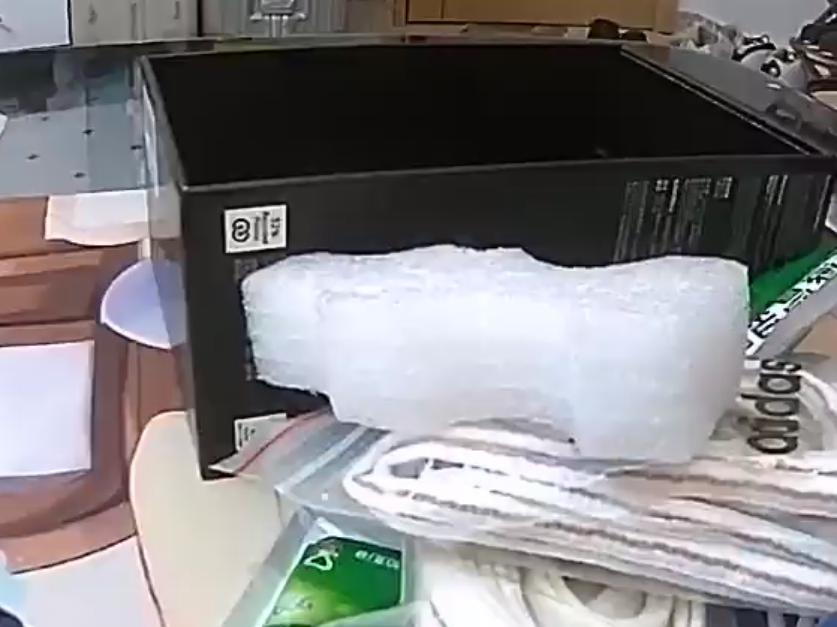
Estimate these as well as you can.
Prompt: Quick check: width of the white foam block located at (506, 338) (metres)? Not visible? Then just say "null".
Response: 0.030 metres

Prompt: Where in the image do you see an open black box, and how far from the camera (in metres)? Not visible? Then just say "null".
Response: (506, 189), 0.201 metres

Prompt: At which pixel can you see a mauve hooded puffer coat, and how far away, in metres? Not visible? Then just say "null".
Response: null

